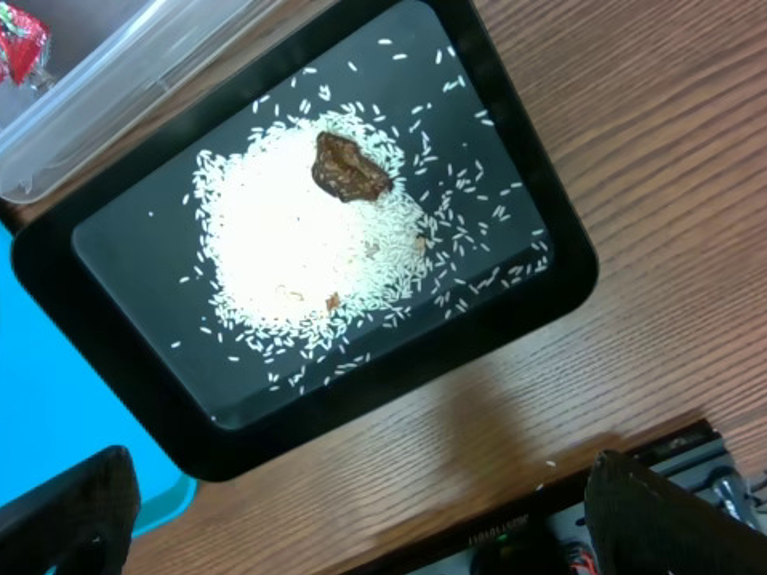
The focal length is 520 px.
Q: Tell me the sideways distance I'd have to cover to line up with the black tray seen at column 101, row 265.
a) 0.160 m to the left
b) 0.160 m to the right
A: a
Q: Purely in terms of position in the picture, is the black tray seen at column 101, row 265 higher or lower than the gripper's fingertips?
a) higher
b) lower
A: a
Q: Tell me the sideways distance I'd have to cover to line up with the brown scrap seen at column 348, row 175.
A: 0.007 m to the left
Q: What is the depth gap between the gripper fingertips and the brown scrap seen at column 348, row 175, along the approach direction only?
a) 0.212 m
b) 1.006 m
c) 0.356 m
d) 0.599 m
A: a
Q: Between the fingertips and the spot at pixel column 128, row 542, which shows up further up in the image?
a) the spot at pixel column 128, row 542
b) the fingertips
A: b
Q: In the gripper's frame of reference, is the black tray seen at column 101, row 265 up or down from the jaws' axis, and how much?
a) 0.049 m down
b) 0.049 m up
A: a
